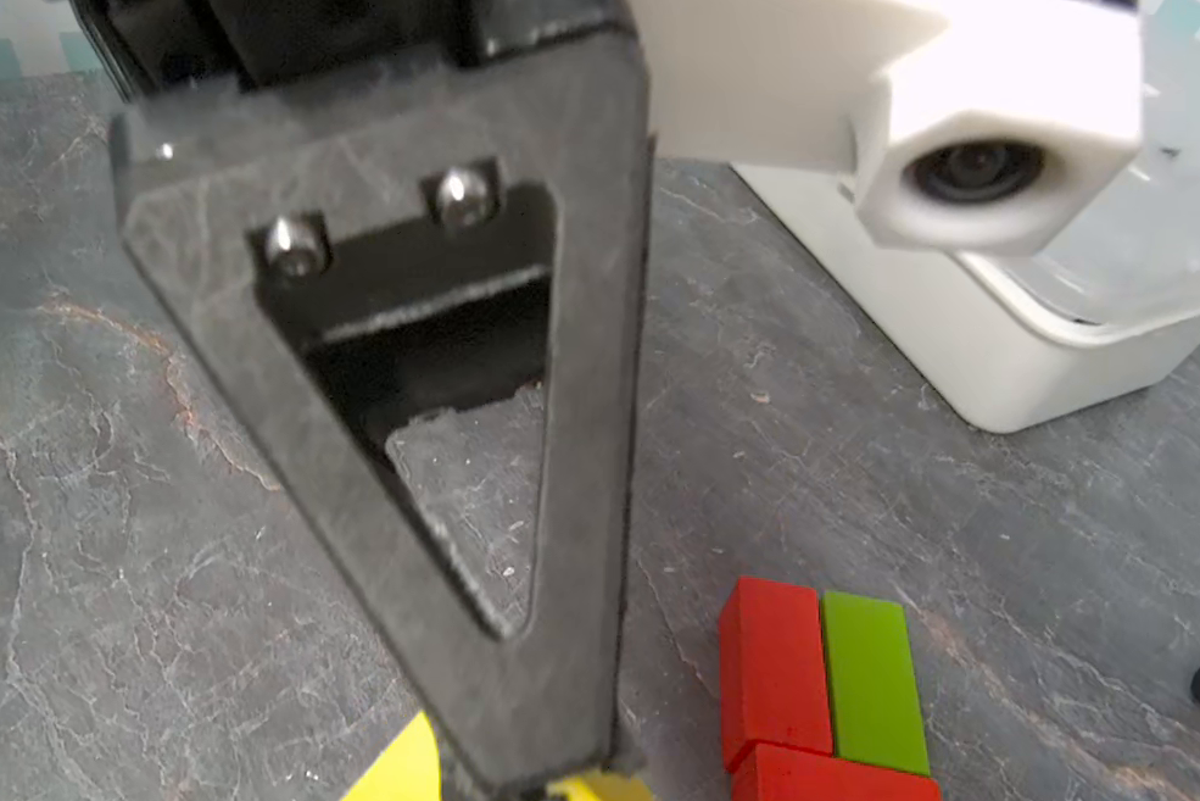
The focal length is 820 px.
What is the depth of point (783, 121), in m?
0.136
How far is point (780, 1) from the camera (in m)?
0.117
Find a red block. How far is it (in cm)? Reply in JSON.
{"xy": [771, 628], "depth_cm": 29.6}
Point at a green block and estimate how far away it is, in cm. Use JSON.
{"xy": [869, 652], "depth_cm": 29.4}
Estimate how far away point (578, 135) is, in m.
0.098
